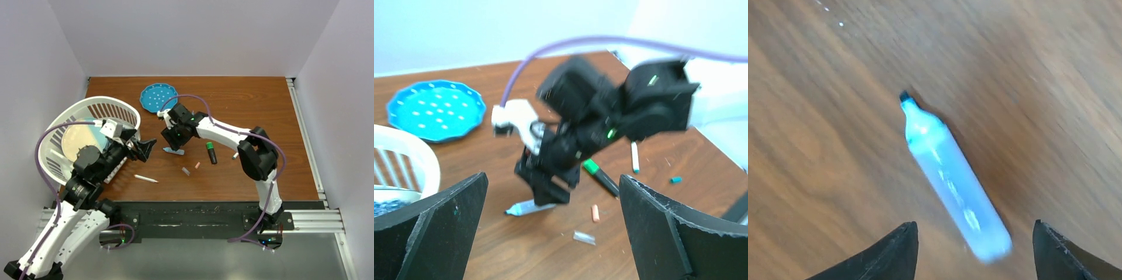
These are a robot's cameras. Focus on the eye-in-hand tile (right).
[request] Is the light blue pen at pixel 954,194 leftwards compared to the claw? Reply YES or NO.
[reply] YES
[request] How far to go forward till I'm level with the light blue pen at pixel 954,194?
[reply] 29 mm
